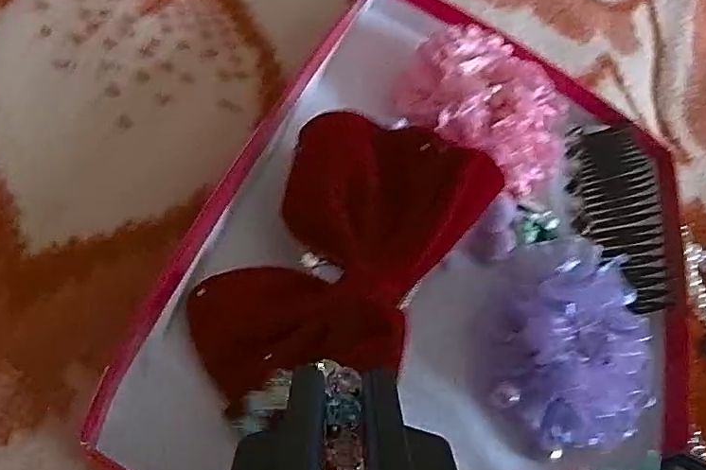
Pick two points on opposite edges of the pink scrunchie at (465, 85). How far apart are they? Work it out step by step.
Physical size ≈ 8.7 cm
Edges: (415, 51), (562, 156)
Size in the image = √((562 − 415)² + (156 − 51)²) = 181 px
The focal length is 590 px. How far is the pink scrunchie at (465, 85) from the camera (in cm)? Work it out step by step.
Distance = focal length × physical size ÷ size in the image = 590 × 8.7 ÷ 181 = 28.4 cm
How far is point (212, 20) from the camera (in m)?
0.277
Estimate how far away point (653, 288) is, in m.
0.253
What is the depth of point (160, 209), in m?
0.209
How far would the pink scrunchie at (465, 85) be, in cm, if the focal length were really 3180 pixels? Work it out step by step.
Distance = focal length × physical size ÷ size in the image = 3180 × 8.7 ÷ 181 = 152.9 cm
